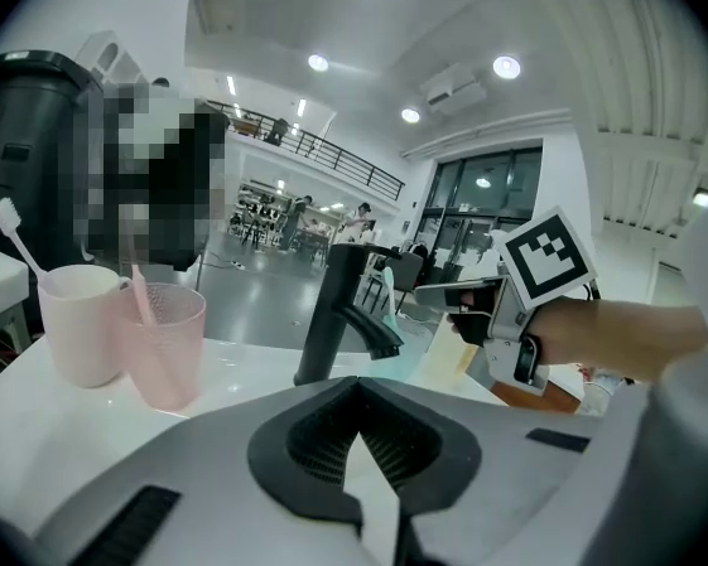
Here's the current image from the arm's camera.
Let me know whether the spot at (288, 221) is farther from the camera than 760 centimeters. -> nope
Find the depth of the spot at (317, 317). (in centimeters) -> about 20.2 centimeters
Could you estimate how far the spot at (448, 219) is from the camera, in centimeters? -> about 490.0 centimeters
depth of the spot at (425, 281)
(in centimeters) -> about 514.9 centimeters
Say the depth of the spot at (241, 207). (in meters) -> about 4.547 meters
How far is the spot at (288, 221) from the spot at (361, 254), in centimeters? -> about 504.9 centimeters
